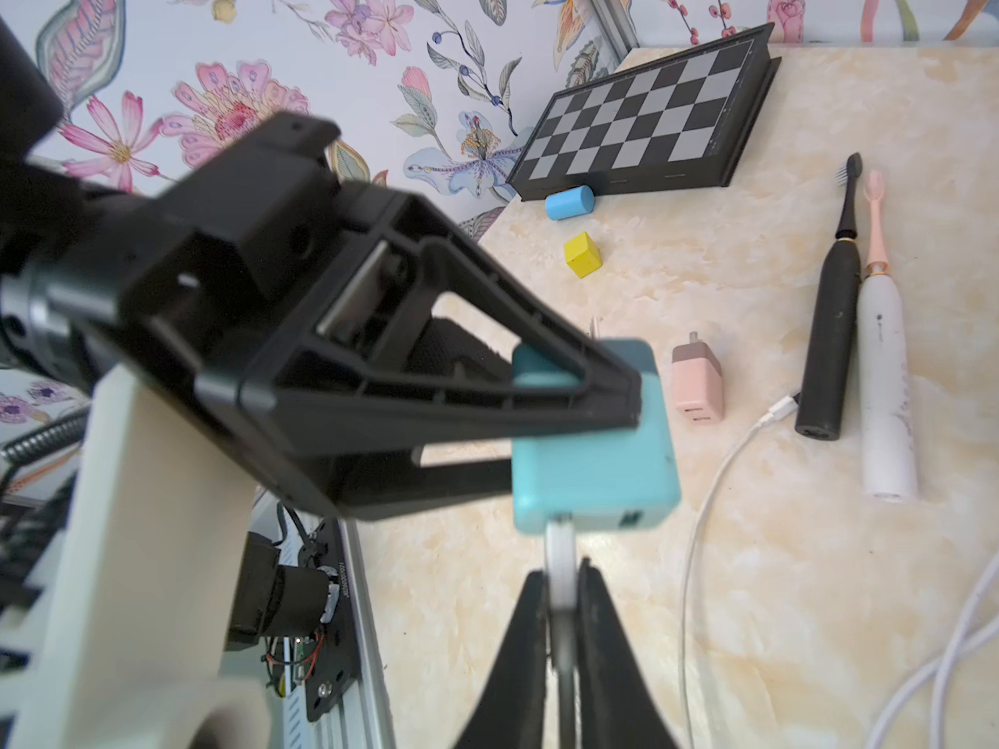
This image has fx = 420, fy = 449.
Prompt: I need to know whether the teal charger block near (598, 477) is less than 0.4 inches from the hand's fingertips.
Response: Nope.

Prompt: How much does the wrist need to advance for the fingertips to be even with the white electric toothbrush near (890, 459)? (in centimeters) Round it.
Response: 12

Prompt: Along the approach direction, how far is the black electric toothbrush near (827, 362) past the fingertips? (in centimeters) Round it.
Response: 18

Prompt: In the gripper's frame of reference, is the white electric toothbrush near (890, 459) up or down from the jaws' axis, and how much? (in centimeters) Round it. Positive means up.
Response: -6

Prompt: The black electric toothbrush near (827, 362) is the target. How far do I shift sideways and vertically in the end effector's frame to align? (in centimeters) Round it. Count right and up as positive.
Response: 17, -3

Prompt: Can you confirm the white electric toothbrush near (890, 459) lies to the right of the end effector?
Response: Yep.

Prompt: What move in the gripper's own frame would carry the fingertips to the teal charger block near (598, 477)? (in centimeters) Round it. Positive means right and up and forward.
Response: 1, 2, 1

